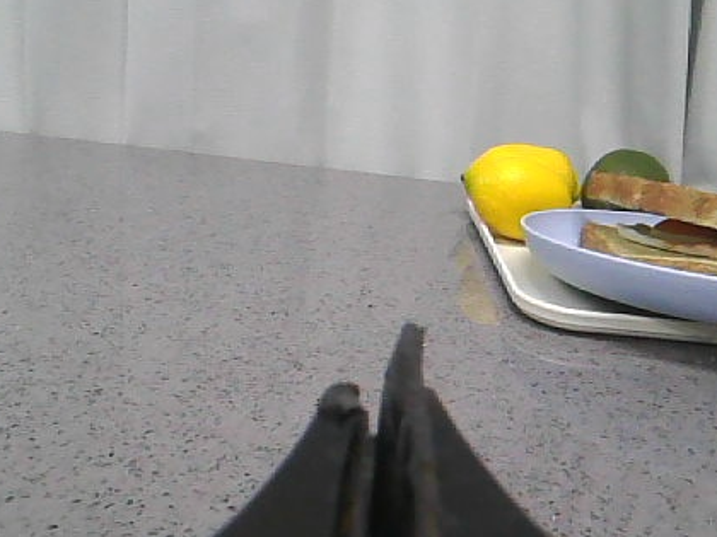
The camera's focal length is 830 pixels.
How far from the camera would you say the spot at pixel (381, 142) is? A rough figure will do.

789 millimetres

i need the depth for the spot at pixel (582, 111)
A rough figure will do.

781 millimetres

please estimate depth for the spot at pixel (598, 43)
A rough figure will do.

758 millimetres

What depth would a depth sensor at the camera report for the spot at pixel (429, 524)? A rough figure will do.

81 millimetres

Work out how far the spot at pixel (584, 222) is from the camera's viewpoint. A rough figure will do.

567 millimetres

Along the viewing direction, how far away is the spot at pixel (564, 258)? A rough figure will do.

458 millimetres

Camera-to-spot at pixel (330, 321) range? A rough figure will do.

441 millimetres

